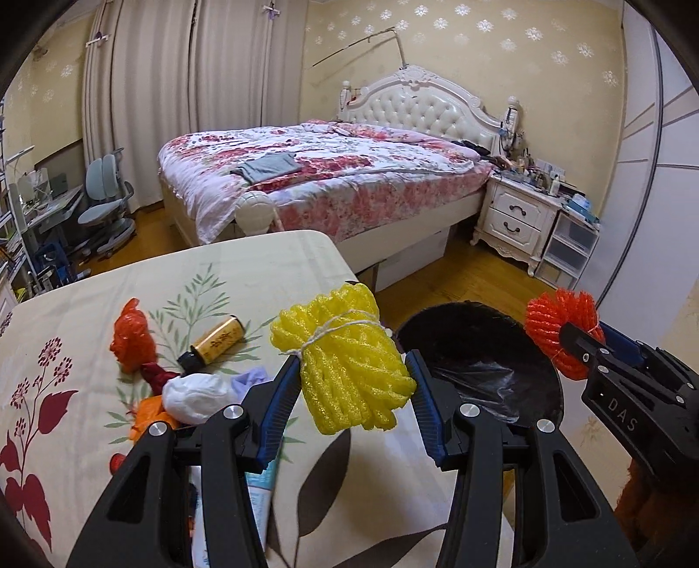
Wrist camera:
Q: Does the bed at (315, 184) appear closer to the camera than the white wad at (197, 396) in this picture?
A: no
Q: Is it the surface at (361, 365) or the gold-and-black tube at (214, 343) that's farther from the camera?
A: the gold-and-black tube at (214, 343)
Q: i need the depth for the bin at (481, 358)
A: 42.6 centimeters
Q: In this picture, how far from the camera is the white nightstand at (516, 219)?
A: 147.5 centimeters
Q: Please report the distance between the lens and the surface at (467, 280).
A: 145.9 centimeters
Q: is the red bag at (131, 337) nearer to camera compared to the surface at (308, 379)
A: no
